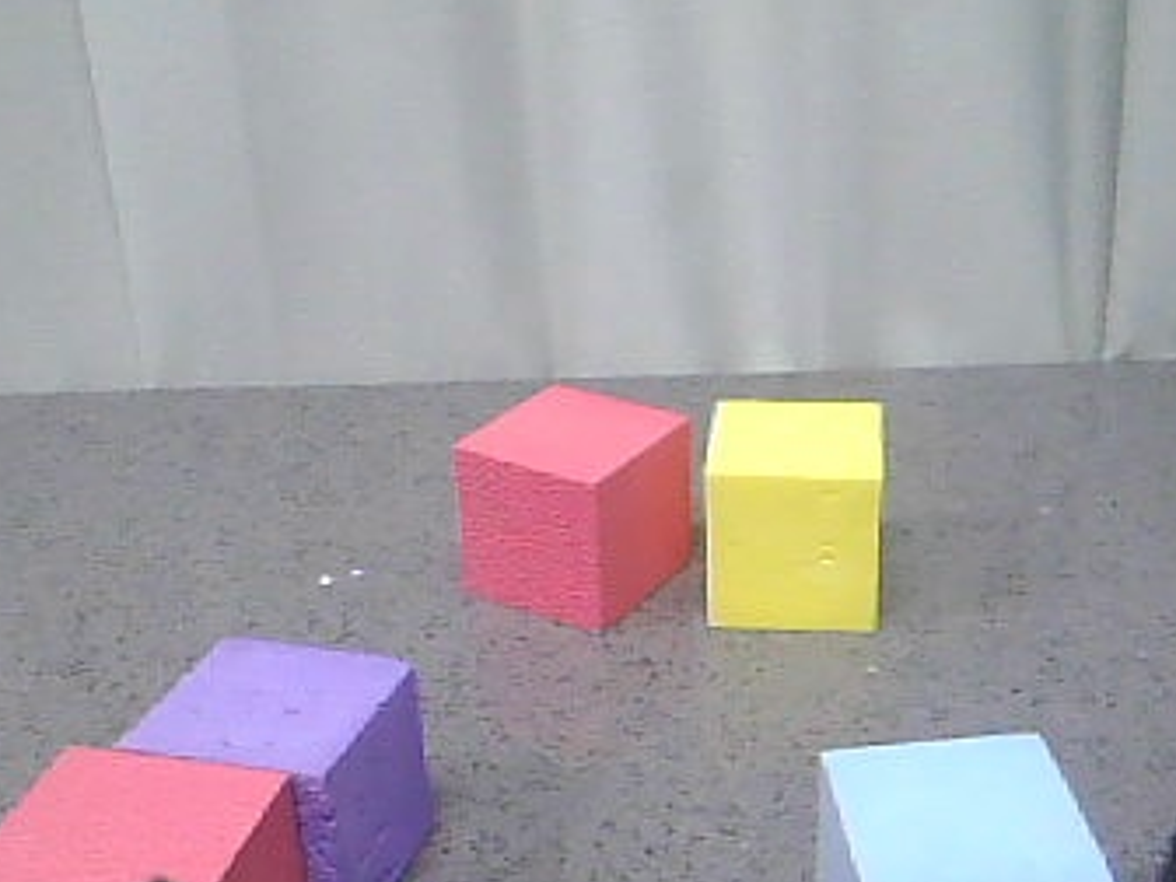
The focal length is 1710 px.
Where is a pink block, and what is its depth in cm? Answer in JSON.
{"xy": [575, 477], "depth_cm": 57.6}
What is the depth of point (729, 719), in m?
0.560
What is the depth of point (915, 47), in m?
0.731
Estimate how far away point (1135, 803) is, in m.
0.520
